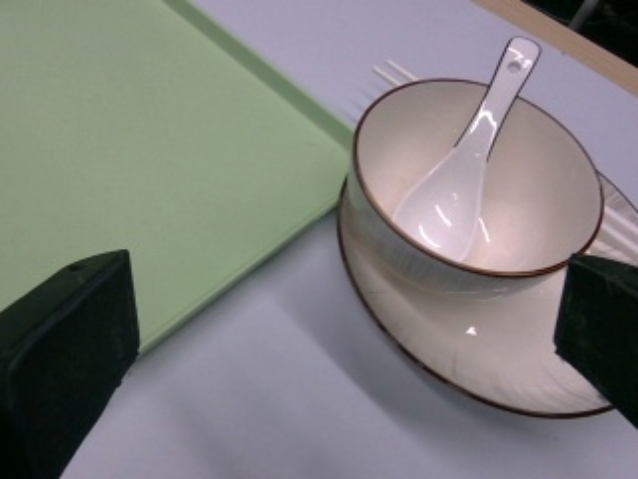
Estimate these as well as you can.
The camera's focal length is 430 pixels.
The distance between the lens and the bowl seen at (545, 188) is 22.4 cm.
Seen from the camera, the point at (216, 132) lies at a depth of 27.8 cm.
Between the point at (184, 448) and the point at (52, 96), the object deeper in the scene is the point at (52, 96).
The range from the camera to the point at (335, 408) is 20.2 cm.
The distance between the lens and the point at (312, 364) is 21.1 cm.
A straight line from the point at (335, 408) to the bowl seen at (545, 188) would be 15.2 cm long.
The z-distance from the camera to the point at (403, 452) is 19.6 cm.
